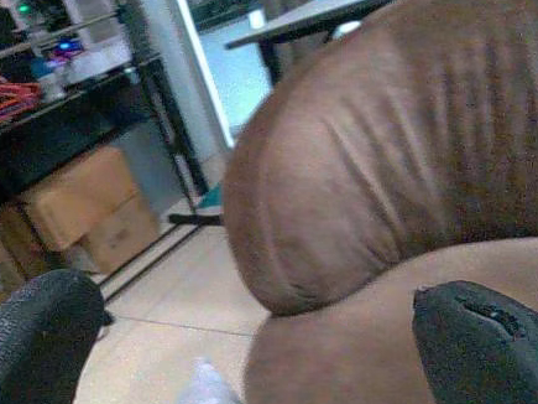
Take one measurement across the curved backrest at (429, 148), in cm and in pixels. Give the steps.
Physical size ≈ 36.6 cm
Edges: (388, 6), (457, 242)
Size in the image = sqrt((457 - 388)^2 + (242 - 6)^2) = 246 px
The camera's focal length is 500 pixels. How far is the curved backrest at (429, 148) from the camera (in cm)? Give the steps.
Distance = focal length * physical size / size in the image = 500 * 36.6 / 246 = 74.4 cm
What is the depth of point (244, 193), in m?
0.689
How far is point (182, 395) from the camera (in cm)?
70.8
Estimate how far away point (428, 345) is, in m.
0.095
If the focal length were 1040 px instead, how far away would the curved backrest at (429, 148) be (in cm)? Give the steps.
Distance = focal length * physical size / size in the image = 1040 * 36.6 / 246 = 154.7 cm
